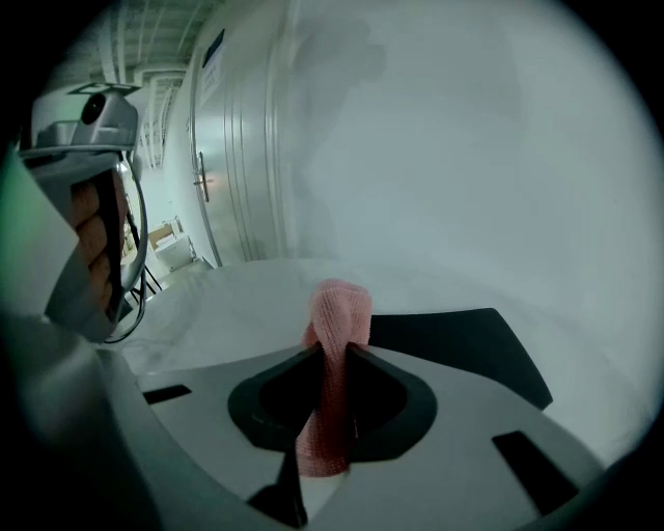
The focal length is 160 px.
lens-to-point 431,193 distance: 21.9 centimetres
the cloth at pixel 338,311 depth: 11.5 centimetres
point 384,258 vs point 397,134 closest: Point 397,134
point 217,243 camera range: 99.0 centimetres
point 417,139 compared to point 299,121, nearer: Point 417,139
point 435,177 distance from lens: 20.4 centimetres
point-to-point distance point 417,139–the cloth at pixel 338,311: 27.6 centimetres
